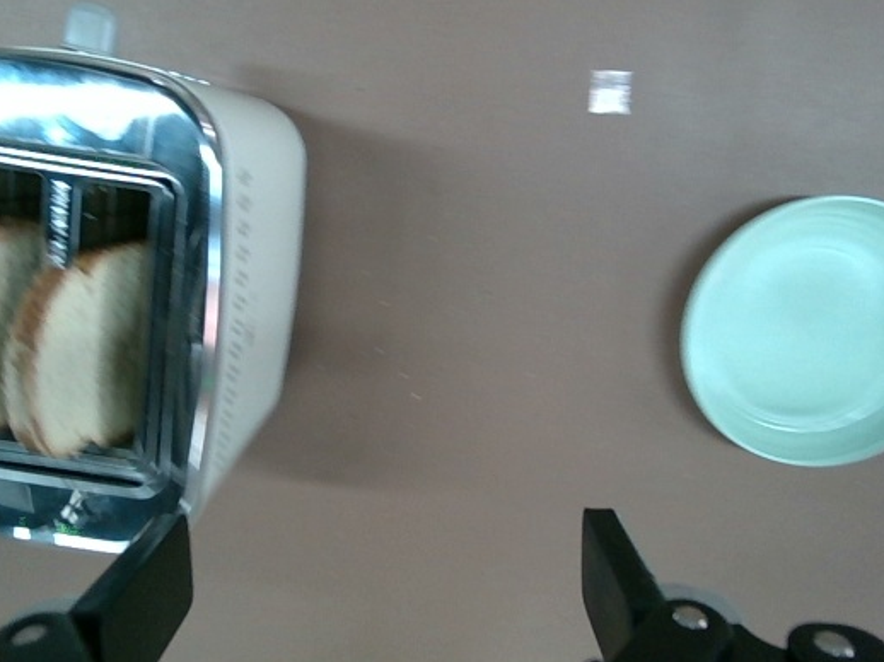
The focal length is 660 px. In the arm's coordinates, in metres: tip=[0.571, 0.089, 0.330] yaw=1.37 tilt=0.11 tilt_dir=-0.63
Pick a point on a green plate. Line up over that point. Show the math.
Green plate: at (826, 330)
Where the gripper would land: (439, 274)
Error right in the picture ≈ 0.285 m
Error up in the picture ≈ -0.044 m
Picture right, in the arm's axes = (cos(yaw), sin(yaw)) = (cos(1.37), sin(1.37)) = (0.199, 0.980)
Picture up, in the arm's axes = (-sin(yaw), cos(yaw)) = (-0.980, 0.199)
Move = error right × picture right + error up × picture up = 0.285 × (0.199, 0.980) + (-0.044) × (-0.980, 0.199) = (0.100, 0.271) m
Target = tip + move = (0.571, 0.089) + (0.100, 0.271) = (0.671, 0.360) m
Length of the move = √(0.100² + 0.271²) = 0.289 m
Lined up already (within 0.02 m)? 0.289 ≥ 0.02, so no
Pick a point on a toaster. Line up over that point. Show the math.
Toaster: at (110, 150)
Where the gripper would land: (439, 274)
Error right in the picture ≈ -0.142 m
Error up in the picture ≈ 0.095 m
Picture right, in the arm's axes = (cos(yaw), sin(yaw)) = (cos(1.37), sin(1.37)) = (0.199, 0.980)
Picture up, in the arm's axes = (-sin(yaw), cos(yaw)) = (-0.980, 0.199)
Move = error right × picture right + error up × picture up = -0.142 × (0.199, 0.980) + 0.095 × (-0.980, 0.199) = (-0.121, -0.120) m
Target = tip + move = (0.571, 0.089) + (-0.121, -0.120) = (0.450, -0.031) m
Length of the move = √((-0.121)² + (-0.120)²) = 0.170 m
Lined up already (within 0.02 m)? 0.170 ≥ 0.02, so no
